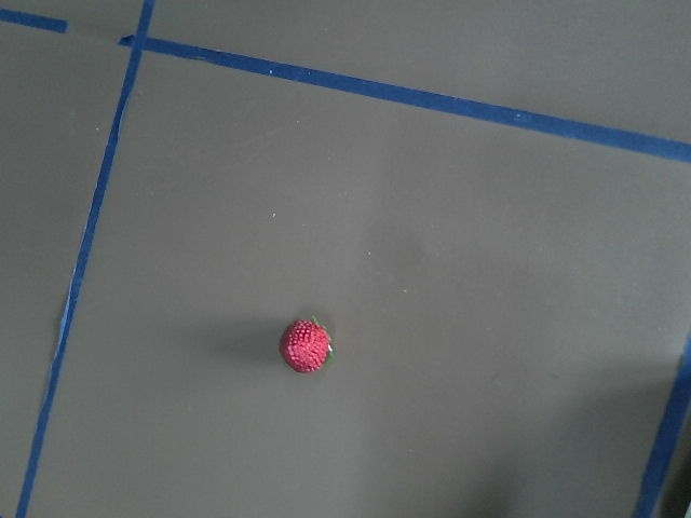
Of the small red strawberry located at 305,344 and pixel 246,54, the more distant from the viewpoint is pixel 246,54.
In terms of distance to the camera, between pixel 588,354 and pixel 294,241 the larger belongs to pixel 294,241.
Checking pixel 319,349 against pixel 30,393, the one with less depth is pixel 319,349.
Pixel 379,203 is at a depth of 31.4cm.
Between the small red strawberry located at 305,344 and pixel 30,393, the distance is 25.2cm.
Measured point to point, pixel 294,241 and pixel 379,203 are 6.2cm apart.
